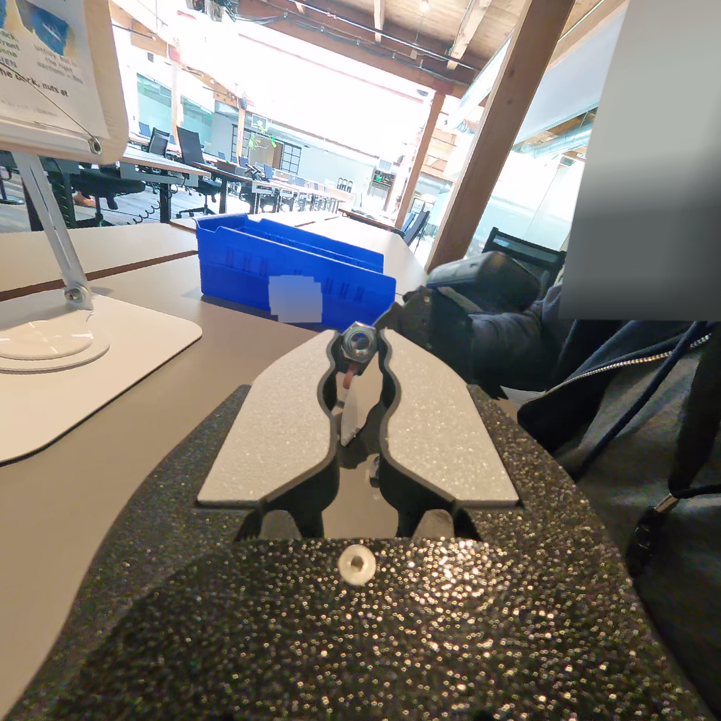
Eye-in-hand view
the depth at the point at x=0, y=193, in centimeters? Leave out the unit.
290.6
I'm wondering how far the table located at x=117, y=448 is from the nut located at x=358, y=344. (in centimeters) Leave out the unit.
18.1
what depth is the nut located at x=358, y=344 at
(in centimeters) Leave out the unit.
14.2
